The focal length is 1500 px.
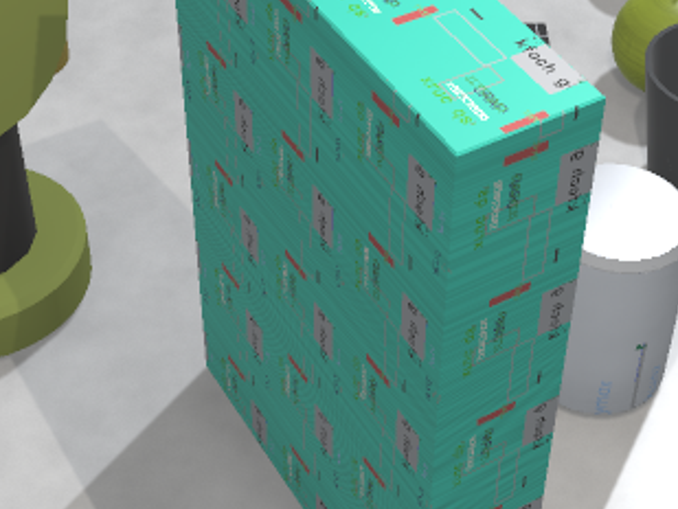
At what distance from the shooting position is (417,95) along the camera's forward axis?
1.520 ft

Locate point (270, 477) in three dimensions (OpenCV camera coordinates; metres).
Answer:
(-0.032, 0.107, 0.732)

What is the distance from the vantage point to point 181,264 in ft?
2.731

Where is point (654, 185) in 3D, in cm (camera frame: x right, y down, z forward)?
(15.2, -3.3, 71.6)

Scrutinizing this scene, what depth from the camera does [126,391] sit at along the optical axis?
769 mm

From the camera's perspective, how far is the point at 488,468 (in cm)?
57.3

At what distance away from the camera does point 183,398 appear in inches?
30.16

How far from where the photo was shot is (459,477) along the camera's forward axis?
566mm

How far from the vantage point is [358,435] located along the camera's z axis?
2.004 feet

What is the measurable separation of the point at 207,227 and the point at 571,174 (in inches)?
9.87

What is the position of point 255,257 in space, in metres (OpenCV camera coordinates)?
(-0.035, 0.001, 0.646)

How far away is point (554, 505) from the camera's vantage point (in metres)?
0.719

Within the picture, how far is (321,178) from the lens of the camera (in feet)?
1.791
